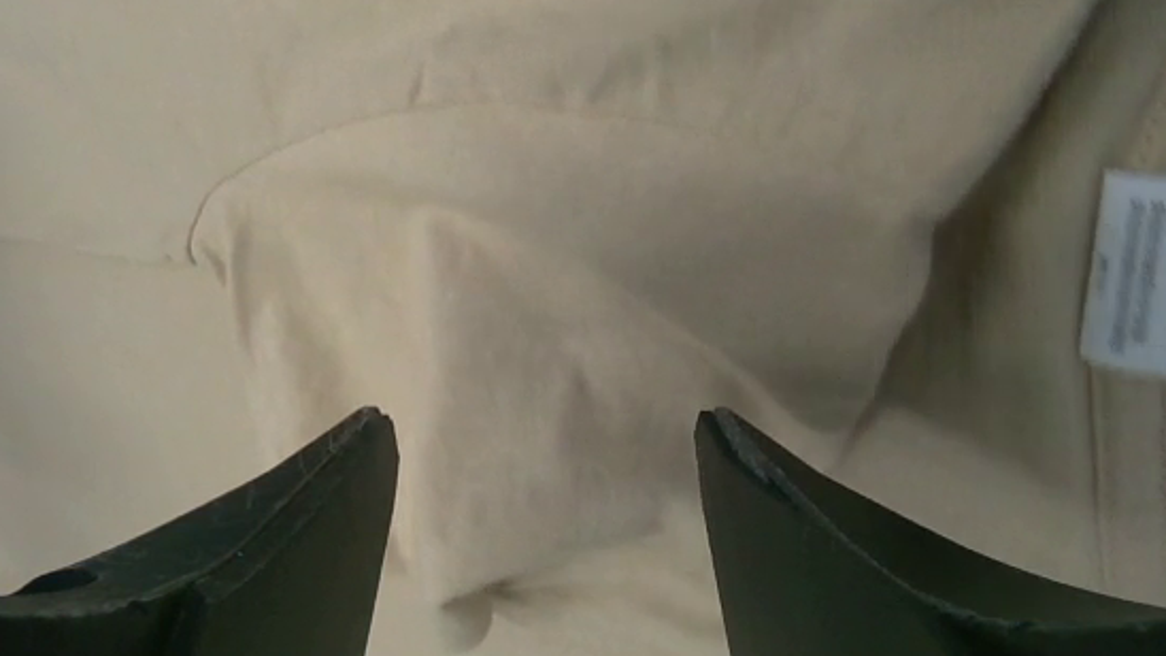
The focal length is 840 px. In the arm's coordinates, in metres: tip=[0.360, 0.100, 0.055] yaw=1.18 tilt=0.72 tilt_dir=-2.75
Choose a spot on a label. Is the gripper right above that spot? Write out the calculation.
Label: pixel (1152, 288)
Spot straight below the gripper: (644, 345)
Offset right in the picture ≈ 0.086 m
Offset up in the picture ≈ 0.031 m
Picture right, in the arm's axes = (cos(yaw), sin(yaw)) = (cos(1.18), sin(1.18)) = (0.381, 0.925)
Picture up, in the arm's axes = (-sin(yaw), cos(yaw)) = (-0.925, 0.381)
Move = offset right * picture right + offset up * picture up = 0.086 * (0.381, 0.925) + 0.031 * (-0.925, 0.381) = (0.004, 0.091) m
Target = tip + move = (0.360, 0.100) + (0.004, 0.091) = (0.364, 0.191) m
Distance to move = sqrt(0.004^2 + 0.091^2) = 0.091 m
Lined up (within 0.02 m)? 0.091 >= 0.02, so no
